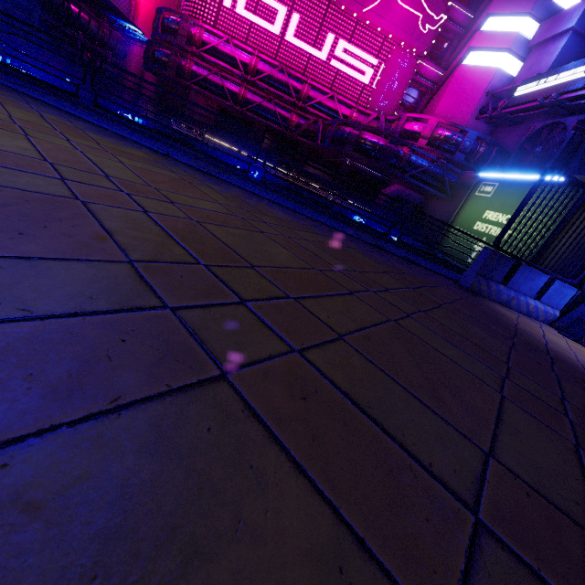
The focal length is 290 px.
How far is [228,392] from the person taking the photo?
3.34ft

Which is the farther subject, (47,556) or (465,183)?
(465,183)

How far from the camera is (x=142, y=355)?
1.01m

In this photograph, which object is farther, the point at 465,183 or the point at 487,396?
the point at 465,183

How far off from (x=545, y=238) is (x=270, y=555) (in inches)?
693

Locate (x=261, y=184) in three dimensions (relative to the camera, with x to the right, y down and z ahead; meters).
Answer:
(-1.00, -3.53, 9.53)

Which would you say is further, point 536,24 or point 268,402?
point 536,24

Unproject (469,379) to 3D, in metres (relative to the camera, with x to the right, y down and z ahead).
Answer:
(1.22, 0.60, 2.01)

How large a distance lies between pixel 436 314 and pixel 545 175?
16.1ft

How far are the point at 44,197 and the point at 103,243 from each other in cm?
62

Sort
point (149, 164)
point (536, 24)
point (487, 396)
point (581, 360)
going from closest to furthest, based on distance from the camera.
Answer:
point (487, 396), point (149, 164), point (581, 360), point (536, 24)

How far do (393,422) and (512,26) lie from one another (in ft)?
119

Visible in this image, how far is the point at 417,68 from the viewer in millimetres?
28219

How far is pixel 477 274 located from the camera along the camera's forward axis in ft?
21.3

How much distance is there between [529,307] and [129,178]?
8269 mm

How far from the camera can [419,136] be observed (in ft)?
75.0

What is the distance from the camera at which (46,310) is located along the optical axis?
39.8 inches

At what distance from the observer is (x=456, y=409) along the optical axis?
1.57 meters

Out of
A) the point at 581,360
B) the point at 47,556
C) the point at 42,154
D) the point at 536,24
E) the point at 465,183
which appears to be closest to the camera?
the point at 47,556

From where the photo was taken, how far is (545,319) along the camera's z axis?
273 inches

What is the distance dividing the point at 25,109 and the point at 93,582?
19.1 feet

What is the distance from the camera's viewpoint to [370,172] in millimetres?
32000

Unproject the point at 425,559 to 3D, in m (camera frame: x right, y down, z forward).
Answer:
(0.36, 0.72, 0.78)
